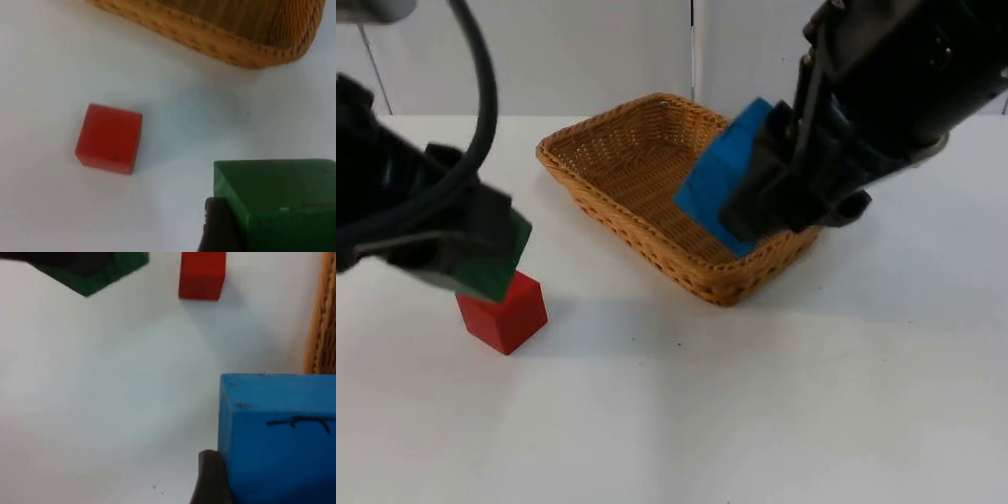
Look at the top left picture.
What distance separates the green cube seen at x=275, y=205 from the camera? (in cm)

Maybe 9.5 centimeters.

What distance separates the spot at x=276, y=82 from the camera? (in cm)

Maybe 37.5 centimeters.

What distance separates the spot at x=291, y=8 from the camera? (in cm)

Maybe 36.9 centimeters.

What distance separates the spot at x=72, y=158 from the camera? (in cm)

Maybe 32.6 centimeters.

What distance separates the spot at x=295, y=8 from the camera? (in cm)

Maybe 36.0 centimeters.

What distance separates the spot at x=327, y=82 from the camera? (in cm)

Maybe 38.1 centimeters.

